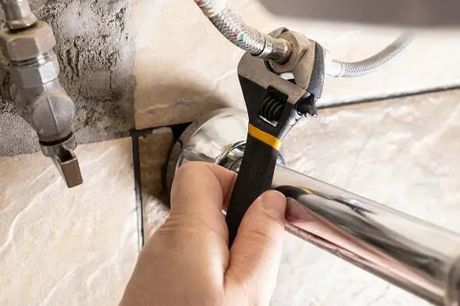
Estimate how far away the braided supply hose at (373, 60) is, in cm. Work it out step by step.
Edges: (324, 59), (414, 37)
Real span ≈ 6.4 cm
Span in pixels = √((414 - 324)² + (59 - 37)²) = 93 px
Focal length ≈ 650 px
Depth = focal length × real span / span in pixels = 650 × 6.4 / 93 = 44.7 cm
